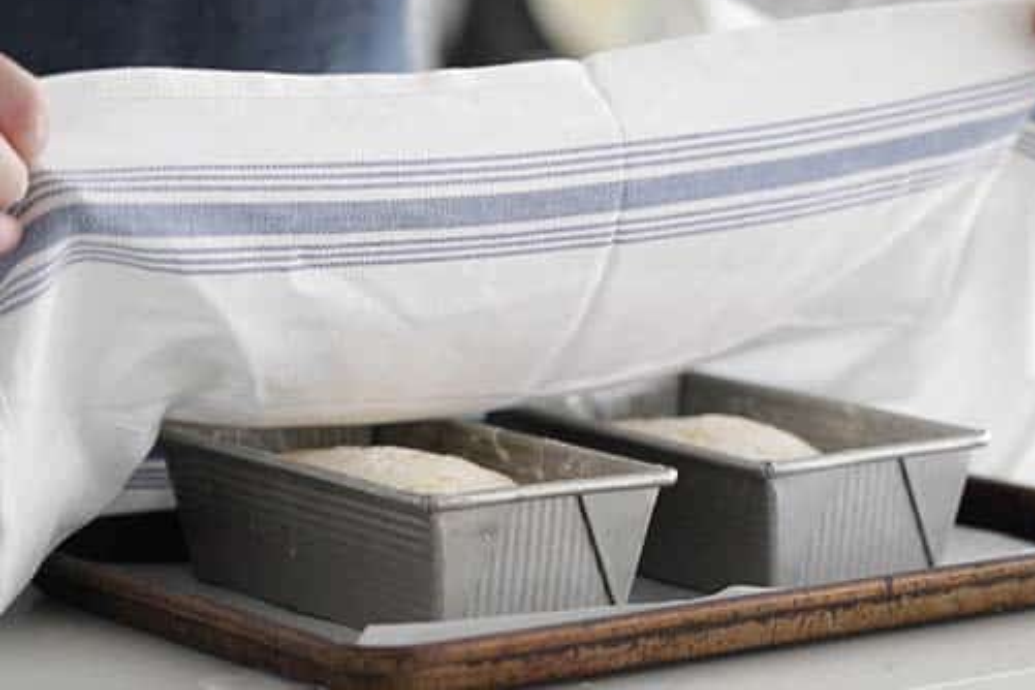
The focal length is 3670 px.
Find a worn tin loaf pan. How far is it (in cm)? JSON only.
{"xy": [405, 529], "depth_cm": 169.1}
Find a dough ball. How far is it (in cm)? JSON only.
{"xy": [403, 467], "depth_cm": 177.7}
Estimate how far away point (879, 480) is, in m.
1.82
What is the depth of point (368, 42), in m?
2.52
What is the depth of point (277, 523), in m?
1.78
